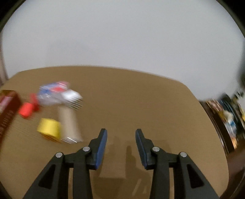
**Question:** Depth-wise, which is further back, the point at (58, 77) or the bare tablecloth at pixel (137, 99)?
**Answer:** The point at (58, 77).

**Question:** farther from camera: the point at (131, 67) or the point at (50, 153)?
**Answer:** The point at (131, 67).

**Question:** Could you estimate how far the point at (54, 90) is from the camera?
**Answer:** 215 millimeters.

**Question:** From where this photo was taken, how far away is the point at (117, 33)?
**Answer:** 328 millimeters.

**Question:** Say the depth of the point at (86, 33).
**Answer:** 317 millimeters.

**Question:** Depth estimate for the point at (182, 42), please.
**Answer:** 326 millimeters.

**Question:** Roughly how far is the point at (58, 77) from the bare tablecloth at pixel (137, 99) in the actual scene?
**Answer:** 319 millimeters.

